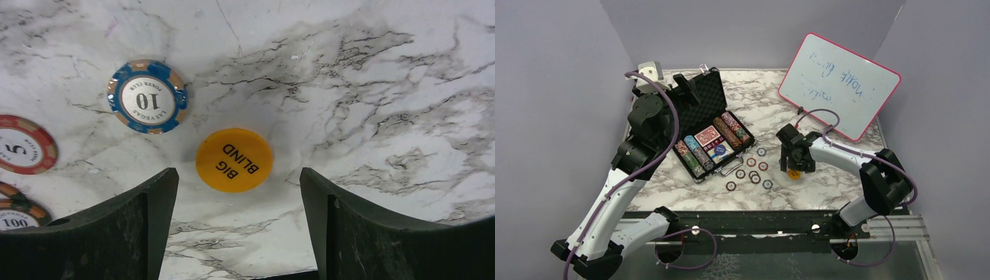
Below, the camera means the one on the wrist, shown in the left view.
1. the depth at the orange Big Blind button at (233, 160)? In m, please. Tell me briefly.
Along the camera's viewing axis, the orange Big Blind button at (233, 160) is 0.160 m out.
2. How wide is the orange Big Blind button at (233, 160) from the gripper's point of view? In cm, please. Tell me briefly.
To fit around the orange Big Blind button at (233, 160), the fingers should spread 4.9 cm.
